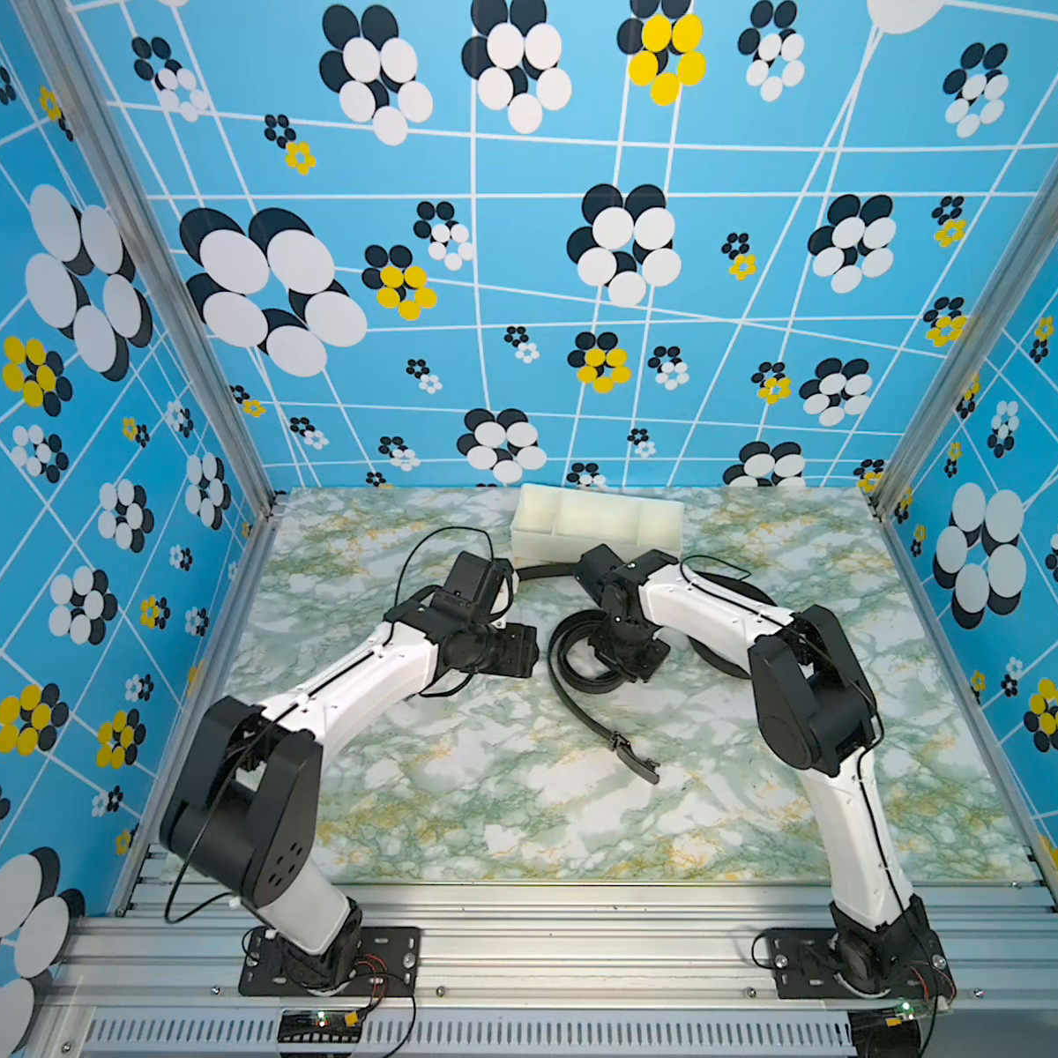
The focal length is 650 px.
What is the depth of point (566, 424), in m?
1.143
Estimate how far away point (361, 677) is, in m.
0.551
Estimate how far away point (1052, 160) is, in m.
0.817
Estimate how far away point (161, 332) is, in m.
0.949
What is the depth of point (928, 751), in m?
0.913
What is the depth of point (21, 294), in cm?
69.4
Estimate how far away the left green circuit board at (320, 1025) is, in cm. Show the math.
Edges: (279, 1025), (361, 1025)
Actual span ≈ 9.6 cm
Span in pixels = 361 − 279 = 82 px
Distance from the camera = focal length × actual span / span in pixels = 650 × 9.6 / 82 = 76.1 cm
